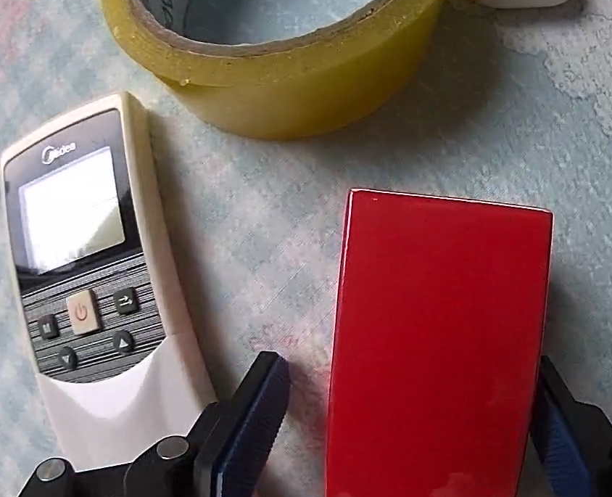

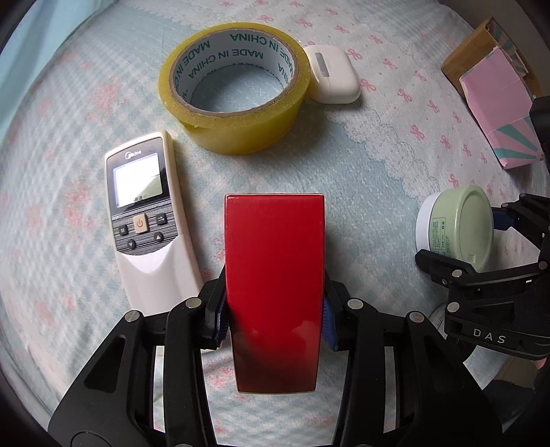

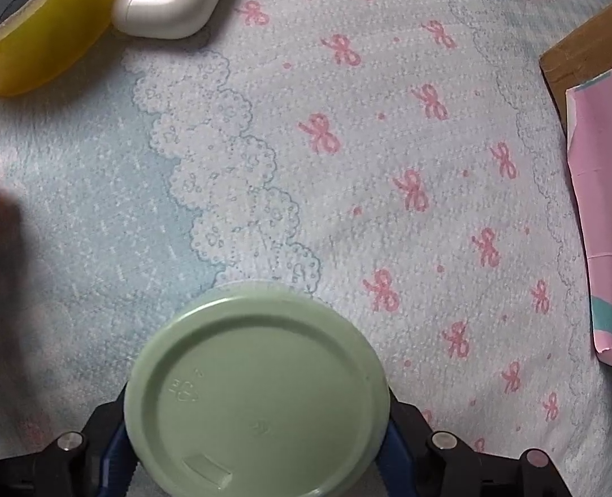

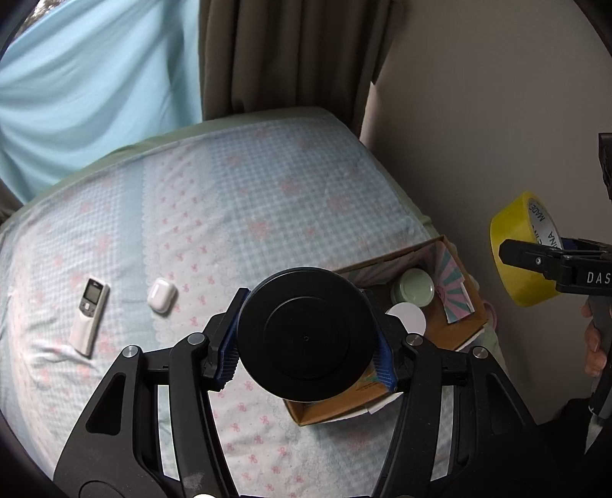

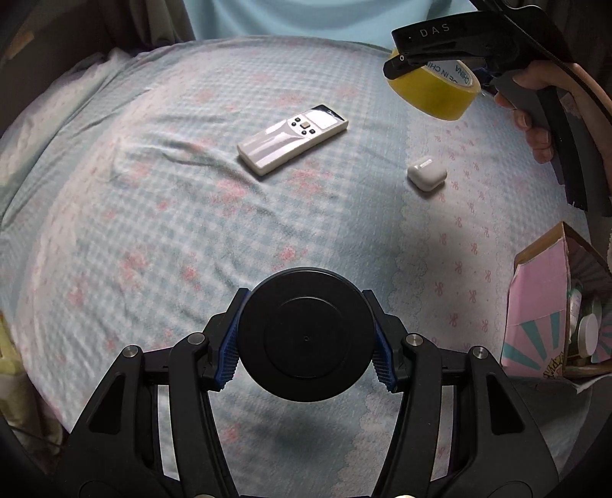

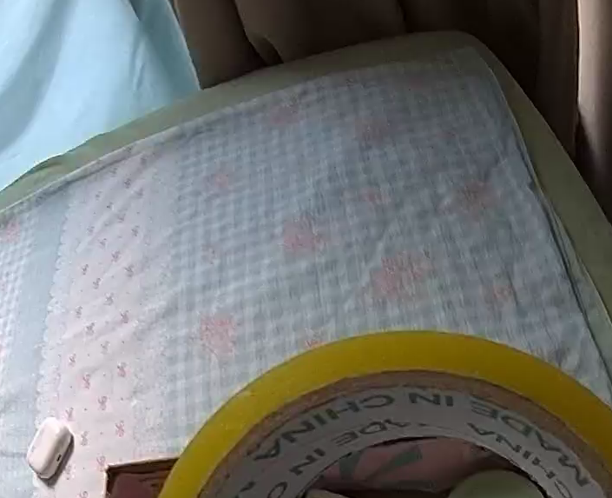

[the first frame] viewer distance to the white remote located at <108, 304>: 11.7 cm.
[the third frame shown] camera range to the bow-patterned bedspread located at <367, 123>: 12.2 cm.
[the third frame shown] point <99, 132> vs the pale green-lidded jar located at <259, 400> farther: Point <99, 132>.
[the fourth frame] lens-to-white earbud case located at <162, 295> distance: 33.2 cm.
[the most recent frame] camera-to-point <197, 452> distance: 8.7 cm.
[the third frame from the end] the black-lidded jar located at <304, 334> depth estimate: 7.3 cm.
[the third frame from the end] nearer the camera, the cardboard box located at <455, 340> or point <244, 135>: The cardboard box located at <455, 340>.
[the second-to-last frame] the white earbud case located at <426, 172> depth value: 26.8 cm.
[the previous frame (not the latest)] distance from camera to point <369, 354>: 7.4 cm.
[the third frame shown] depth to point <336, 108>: 12.1 cm.
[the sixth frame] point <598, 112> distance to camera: 71.4 cm.
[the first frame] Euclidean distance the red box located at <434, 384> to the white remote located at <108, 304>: 8.9 cm.
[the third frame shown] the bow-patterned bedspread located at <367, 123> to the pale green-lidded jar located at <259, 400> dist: 10.0 cm.
